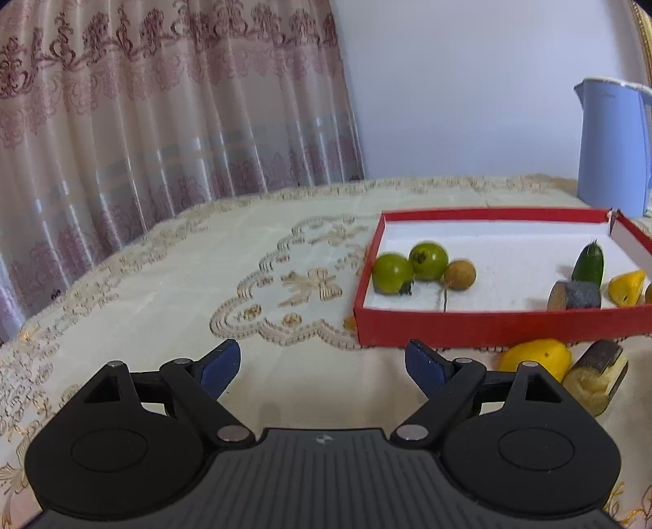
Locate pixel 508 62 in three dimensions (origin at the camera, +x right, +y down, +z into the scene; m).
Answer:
(0.700, -0.786, 0.792)

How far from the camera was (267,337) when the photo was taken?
236mm

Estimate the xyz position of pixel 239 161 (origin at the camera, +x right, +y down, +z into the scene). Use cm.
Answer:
(-29.3, -37.9, 98.5)

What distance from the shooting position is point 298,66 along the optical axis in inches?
41.08

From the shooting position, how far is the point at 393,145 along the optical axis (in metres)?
1.240

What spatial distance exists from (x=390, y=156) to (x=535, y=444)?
1363 millimetres

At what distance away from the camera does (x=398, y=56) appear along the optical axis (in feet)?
3.314

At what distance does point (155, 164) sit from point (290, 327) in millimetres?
815

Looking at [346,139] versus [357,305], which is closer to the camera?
[357,305]

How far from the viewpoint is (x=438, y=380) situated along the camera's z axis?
0.100 meters

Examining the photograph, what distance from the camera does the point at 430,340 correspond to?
0.615 ft

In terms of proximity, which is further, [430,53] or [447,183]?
[430,53]

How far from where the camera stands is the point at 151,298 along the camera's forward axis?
32.8 centimetres

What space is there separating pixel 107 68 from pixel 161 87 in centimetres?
20.3

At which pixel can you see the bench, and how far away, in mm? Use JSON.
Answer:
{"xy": [163, 293], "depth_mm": 335}

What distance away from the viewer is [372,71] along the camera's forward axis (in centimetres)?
110.3

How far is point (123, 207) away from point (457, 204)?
81.5 centimetres

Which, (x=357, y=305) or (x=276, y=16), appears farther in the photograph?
(x=276, y=16)
